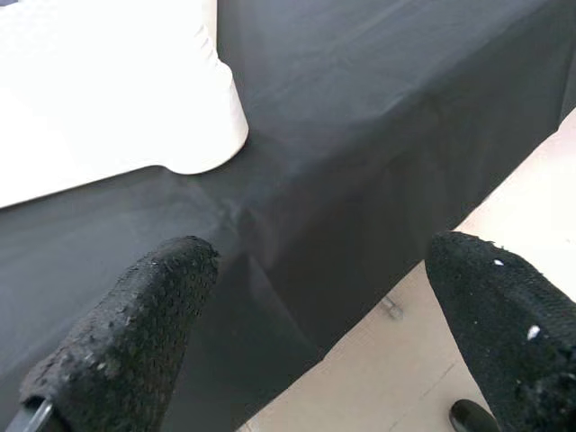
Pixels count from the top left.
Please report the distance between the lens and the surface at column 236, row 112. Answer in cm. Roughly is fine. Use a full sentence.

In camera coordinates, the surface at column 236, row 112 has a depth of 21cm.

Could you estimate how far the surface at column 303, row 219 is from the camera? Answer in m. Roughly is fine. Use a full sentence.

The camera sees the surface at column 303, row 219 at a depth of 0.22m.

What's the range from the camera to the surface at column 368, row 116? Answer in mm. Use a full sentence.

The camera sees the surface at column 368, row 116 at a depth of 229mm.

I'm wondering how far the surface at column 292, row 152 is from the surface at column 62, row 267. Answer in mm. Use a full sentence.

The vector from the surface at column 62, row 267 to the surface at column 292, row 152 has a length of 143mm.

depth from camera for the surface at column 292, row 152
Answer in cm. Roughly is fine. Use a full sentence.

The distance between the lens and the surface at column 292, row 152 is 22cm.

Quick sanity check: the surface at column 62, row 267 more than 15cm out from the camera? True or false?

true

